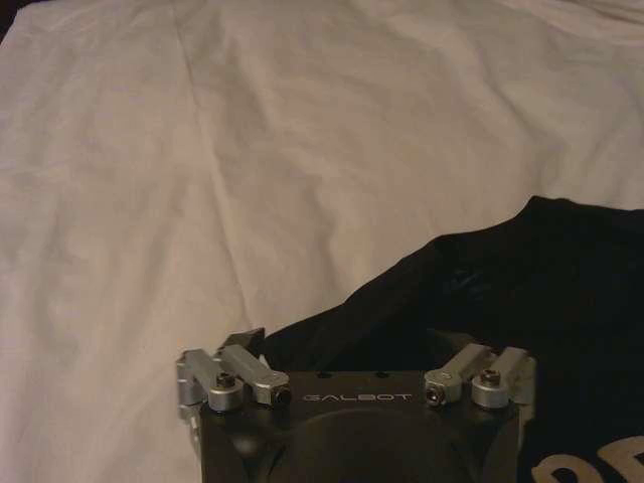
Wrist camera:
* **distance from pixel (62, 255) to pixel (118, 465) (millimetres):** 236
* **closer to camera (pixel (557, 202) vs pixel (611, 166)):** pixel (557, 202)
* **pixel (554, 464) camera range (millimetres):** 215
